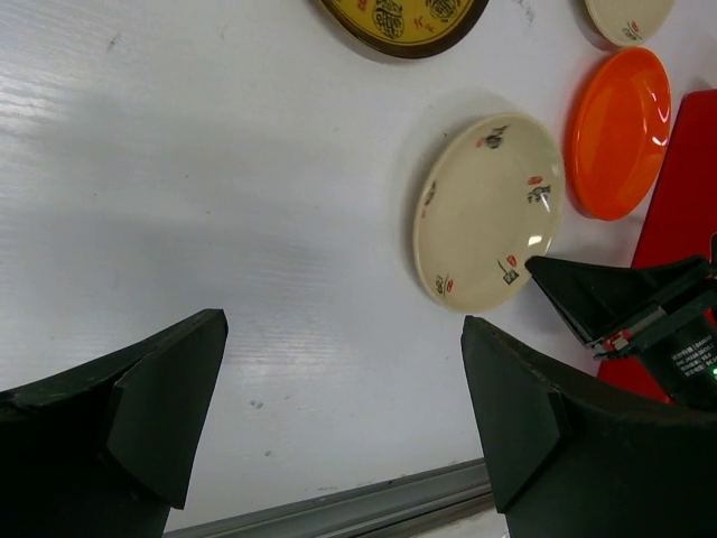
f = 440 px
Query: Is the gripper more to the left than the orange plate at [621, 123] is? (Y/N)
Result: Y
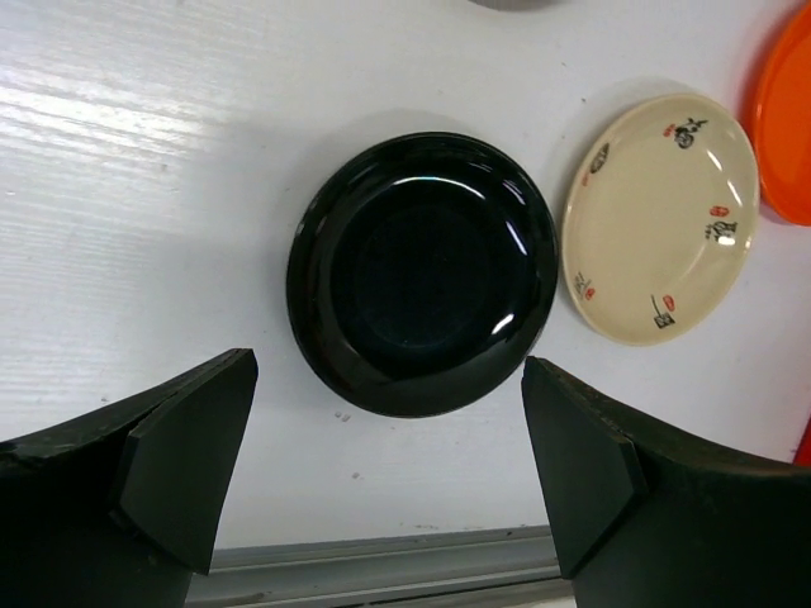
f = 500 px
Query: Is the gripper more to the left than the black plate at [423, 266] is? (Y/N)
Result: Y
